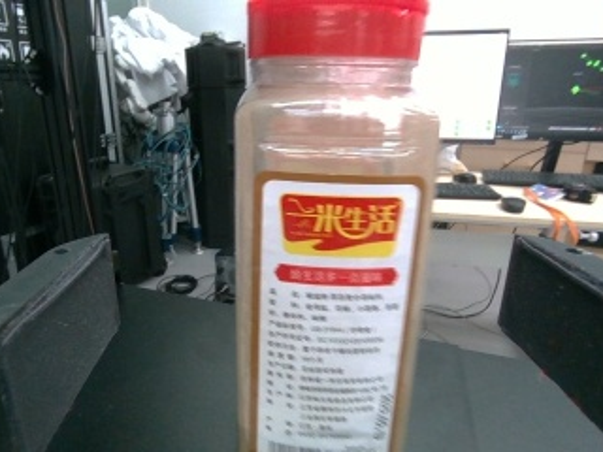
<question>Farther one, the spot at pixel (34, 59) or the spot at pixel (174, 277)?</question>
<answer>the spot at pixel (174, 277)</answer>
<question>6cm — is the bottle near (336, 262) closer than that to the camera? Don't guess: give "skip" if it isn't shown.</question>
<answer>no</answer>
